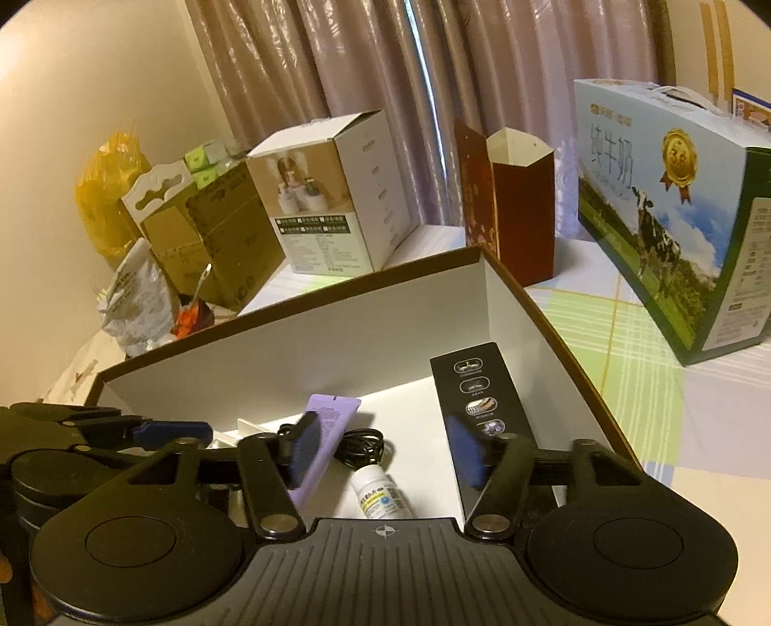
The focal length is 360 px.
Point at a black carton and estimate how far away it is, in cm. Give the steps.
Pixel: (482, 405)
Edges: (441, 409), (515, 389)
Apparent span = sqrt((515 - 441)^2 + (409 - 389)^2) = 77 px
Actual span ≈ 4.3 cm
Depth = focal length * actual span / apparent span = 360 * 4.3 / 77 = 20.1 cm
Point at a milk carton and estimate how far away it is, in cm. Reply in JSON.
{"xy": [665, 202], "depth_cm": 22.1}
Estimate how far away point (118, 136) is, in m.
0.983
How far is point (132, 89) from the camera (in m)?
1.004
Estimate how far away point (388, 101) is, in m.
1.116
